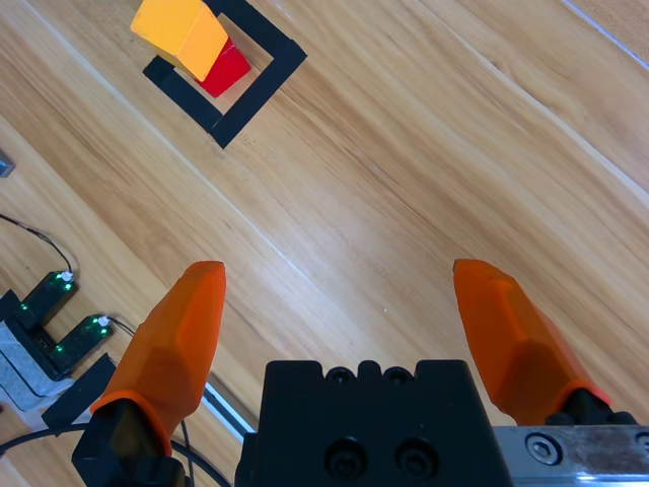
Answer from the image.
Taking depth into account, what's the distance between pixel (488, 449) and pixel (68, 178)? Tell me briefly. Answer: roughly 39.5cm
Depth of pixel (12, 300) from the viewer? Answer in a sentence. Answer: It's 35.6cm away.
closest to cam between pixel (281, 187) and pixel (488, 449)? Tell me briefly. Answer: Pixel (488, 449), I think.
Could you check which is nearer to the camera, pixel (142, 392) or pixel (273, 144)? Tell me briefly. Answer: Closer: pixel (142, 392)
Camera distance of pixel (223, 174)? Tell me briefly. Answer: About 33.1cm from the camera.
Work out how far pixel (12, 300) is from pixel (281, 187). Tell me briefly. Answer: approx 26.8cm
